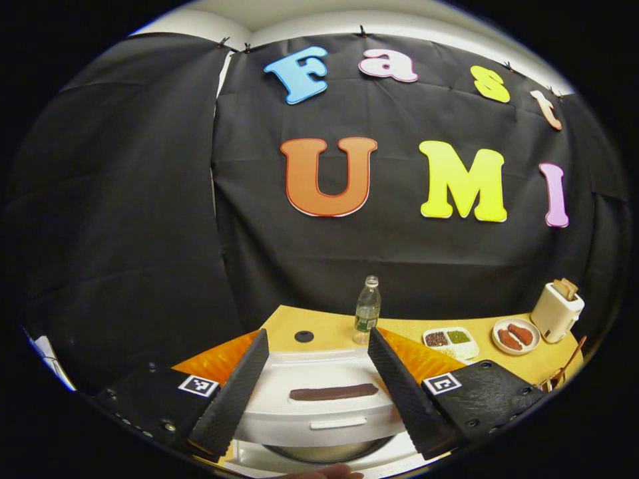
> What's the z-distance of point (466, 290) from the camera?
Estimated at 59.5 cm.
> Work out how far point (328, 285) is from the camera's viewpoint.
It's roughly 68.5 cm from the lens.
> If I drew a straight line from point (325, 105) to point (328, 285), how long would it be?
Looks like 68.0 cm.
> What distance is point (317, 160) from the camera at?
Estimated at 61.6 cm.
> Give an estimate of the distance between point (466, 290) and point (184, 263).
They're about 96.1 cm apart.
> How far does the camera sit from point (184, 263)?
58.5 cm or so.
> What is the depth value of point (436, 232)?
58.4 cm, roughly.
